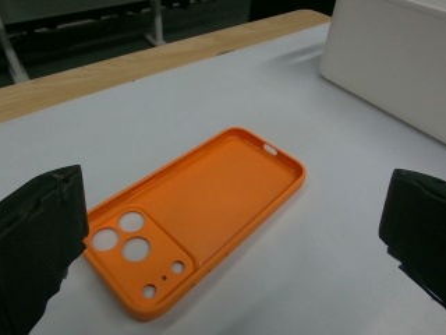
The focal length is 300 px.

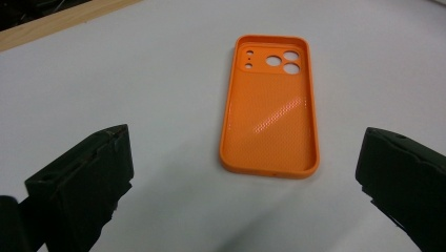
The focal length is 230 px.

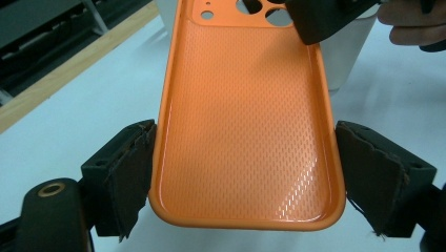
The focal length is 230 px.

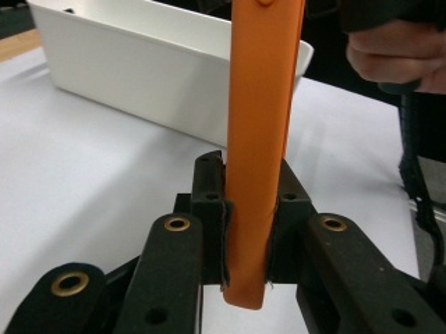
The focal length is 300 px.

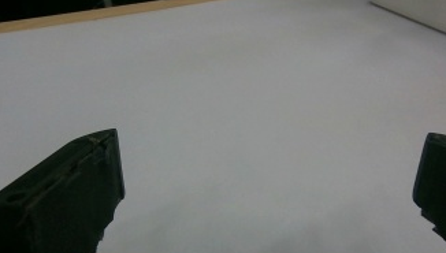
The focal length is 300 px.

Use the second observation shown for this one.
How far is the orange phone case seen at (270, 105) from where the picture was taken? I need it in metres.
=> 0.207
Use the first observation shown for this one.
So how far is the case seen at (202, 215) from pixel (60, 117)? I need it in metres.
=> 0.161
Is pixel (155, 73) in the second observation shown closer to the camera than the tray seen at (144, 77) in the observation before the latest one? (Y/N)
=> Y
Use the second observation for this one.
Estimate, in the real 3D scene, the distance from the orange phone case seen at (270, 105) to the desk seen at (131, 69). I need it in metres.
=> 0.154
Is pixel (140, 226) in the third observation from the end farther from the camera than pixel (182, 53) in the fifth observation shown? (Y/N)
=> N
